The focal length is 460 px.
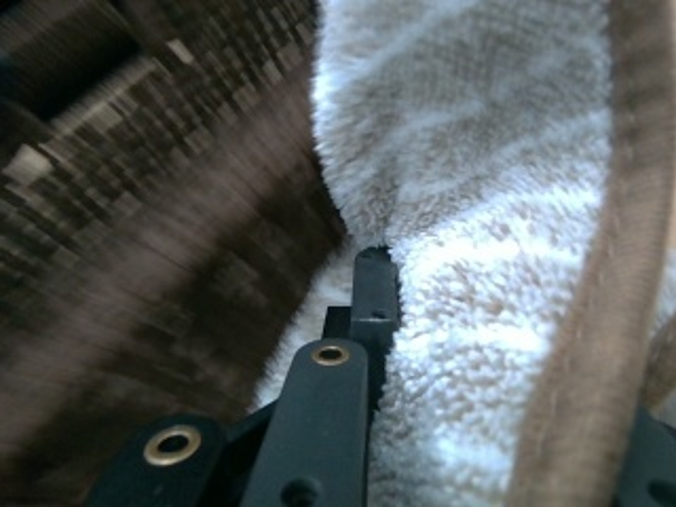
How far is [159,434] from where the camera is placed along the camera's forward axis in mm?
64

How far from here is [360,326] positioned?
8.5cm

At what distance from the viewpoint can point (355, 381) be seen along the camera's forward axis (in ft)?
0.22

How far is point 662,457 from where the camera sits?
5.2cm

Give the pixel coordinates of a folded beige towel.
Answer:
[482, 317]

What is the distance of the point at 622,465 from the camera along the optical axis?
51 mm

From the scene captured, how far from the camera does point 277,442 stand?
2.24 inches

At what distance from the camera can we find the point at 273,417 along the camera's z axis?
6.1 centimetres

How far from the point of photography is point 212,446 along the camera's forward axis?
0.199 feet
